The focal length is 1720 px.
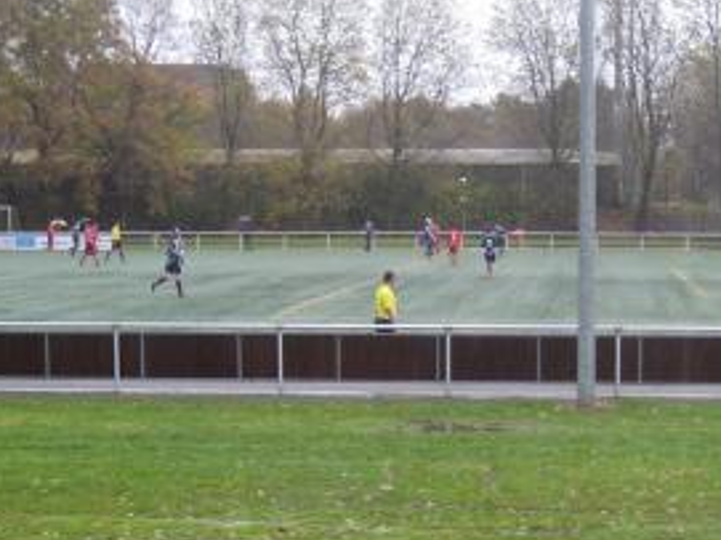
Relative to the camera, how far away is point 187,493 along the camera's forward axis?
17.1 meters

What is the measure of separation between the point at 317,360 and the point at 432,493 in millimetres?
9921

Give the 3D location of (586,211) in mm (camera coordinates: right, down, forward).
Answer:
(3228, -839, 24490)

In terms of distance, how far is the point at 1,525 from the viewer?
15.4 meters

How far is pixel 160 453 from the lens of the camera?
19.7 m

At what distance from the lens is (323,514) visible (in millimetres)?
15840

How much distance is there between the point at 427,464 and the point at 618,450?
2.41 meters

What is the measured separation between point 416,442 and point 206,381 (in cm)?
686

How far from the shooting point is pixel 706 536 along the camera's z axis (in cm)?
1448

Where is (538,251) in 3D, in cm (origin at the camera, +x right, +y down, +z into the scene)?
(822, -87, 7916)

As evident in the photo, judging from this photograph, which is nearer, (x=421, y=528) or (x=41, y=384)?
(x=421, y=528)

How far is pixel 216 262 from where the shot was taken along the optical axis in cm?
6889

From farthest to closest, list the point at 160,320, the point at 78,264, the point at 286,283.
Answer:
the point at 78,264 → the point at 286,283 → the point at 160,320

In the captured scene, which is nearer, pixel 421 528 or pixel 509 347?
pixel 421 528

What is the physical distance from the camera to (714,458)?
1899 cm

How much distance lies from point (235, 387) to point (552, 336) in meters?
4.93

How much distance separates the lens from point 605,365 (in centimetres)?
2606

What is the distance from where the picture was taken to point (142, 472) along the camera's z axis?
60.1ft

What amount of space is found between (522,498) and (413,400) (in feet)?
28.2

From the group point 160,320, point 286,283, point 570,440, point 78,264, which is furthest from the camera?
point 78,264

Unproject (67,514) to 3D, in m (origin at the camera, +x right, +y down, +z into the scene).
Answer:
(-2.69, 2.26, 15.94)

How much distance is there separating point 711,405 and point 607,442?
14.1ft

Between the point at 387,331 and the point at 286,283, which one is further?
the point at 286,283
